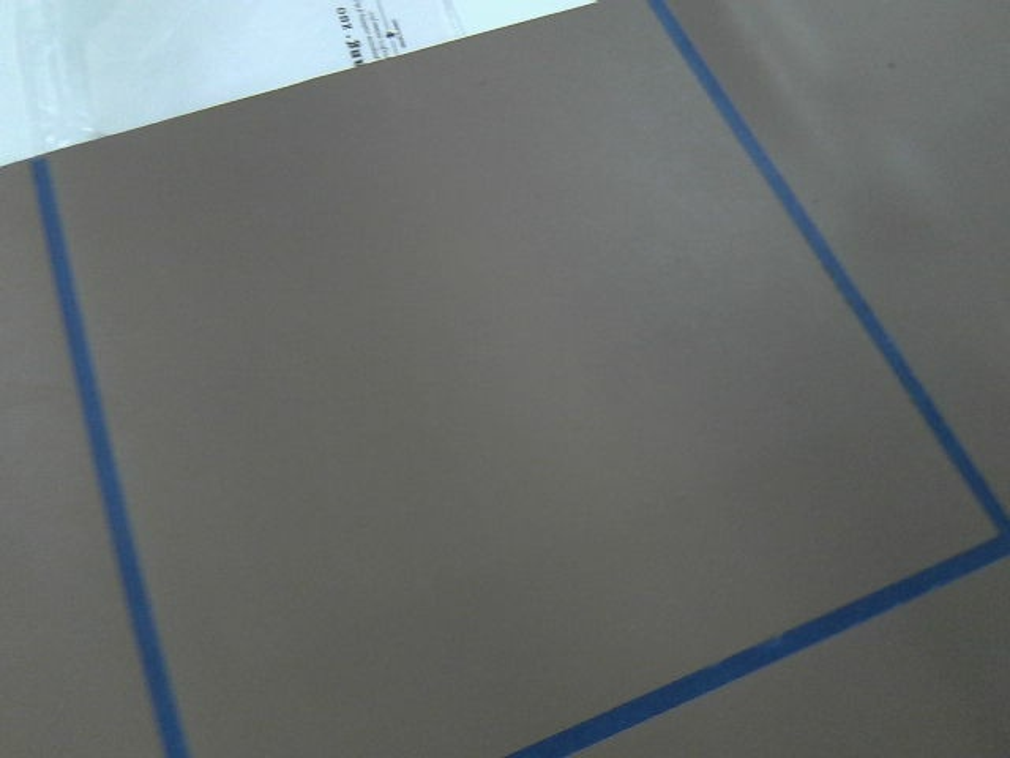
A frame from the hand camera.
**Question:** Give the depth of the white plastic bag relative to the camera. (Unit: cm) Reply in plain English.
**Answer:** I'd estimate 57.9cm.

